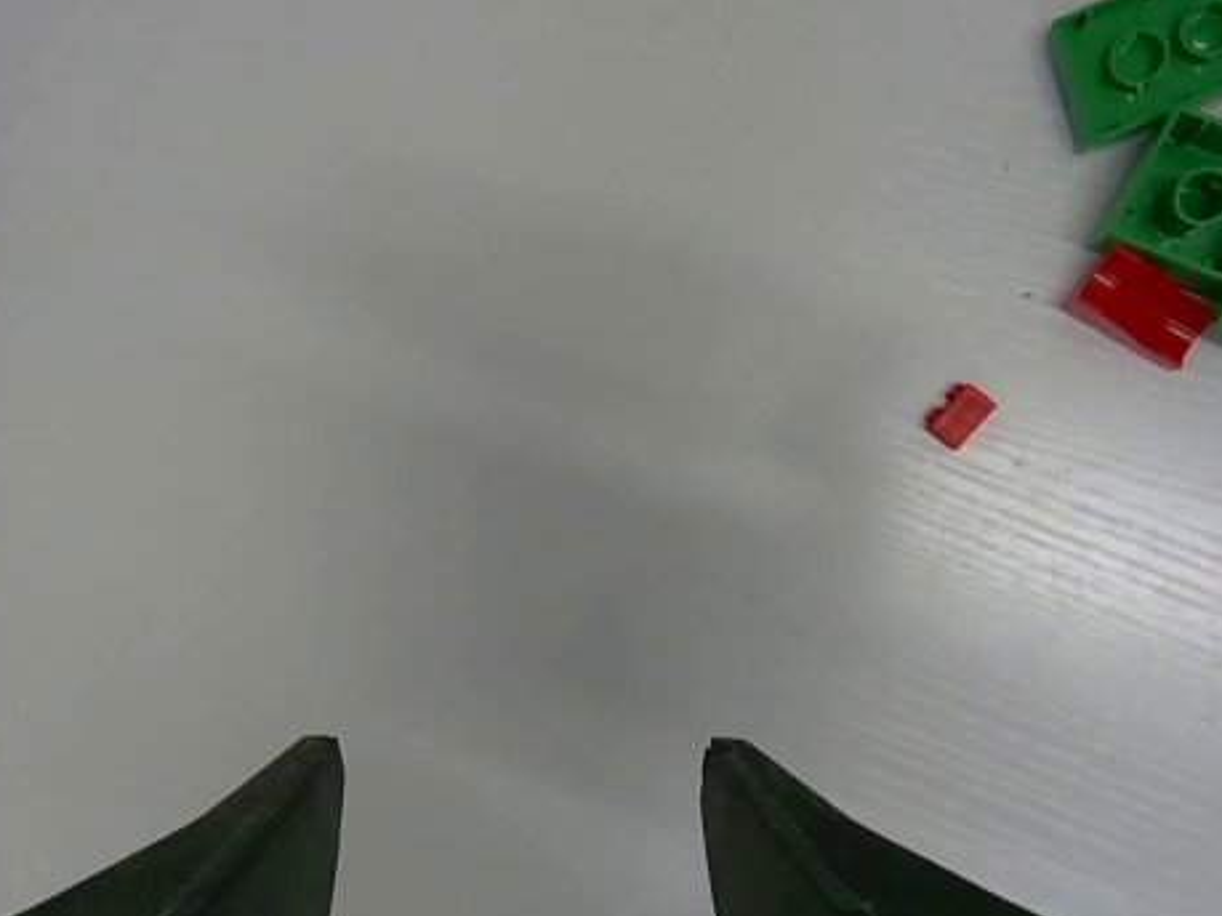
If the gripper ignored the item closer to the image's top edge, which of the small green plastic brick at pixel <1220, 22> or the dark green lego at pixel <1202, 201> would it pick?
the dark green lego

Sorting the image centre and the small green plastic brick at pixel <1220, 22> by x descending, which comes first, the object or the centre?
the object

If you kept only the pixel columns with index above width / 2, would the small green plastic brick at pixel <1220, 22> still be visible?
yes

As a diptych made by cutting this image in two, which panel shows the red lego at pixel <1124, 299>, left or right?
right

